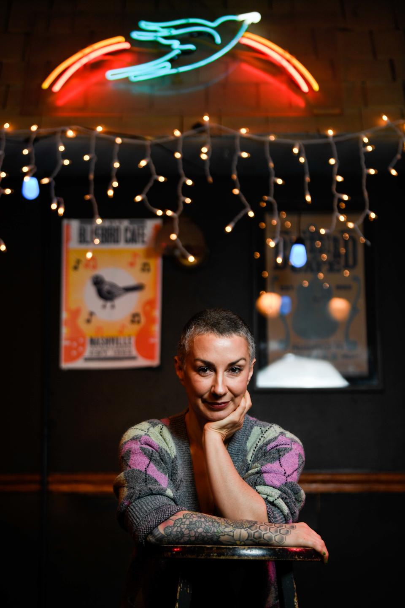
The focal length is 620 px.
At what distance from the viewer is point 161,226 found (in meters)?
4.36

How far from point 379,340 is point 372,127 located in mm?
1408

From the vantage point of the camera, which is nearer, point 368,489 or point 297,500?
point 297,500

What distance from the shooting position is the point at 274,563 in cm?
190

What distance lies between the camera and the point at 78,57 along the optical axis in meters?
3.84

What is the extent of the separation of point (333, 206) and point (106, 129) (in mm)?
1668

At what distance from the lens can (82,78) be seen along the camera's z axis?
12.7 feet

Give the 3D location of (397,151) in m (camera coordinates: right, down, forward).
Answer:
(1.23, -0.96, 3.91)

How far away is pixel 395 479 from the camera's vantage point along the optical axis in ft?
13.4

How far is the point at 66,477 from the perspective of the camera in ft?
13.5

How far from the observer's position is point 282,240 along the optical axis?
4.31 meters

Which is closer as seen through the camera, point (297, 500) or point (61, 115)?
point (297, 500)

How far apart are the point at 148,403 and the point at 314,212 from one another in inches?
69.2

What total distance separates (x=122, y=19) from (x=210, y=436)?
300 centimetres

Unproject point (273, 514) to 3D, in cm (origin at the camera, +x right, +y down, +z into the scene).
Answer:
(22, 64, 189)

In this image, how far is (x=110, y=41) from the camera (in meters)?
3.84

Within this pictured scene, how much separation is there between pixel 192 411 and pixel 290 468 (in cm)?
40

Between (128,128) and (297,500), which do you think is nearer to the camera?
(297,500)

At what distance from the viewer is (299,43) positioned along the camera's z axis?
3936 mm

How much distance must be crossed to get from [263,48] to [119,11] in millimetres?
953

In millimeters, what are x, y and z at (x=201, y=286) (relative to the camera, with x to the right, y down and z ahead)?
(-10, -122, 4340)
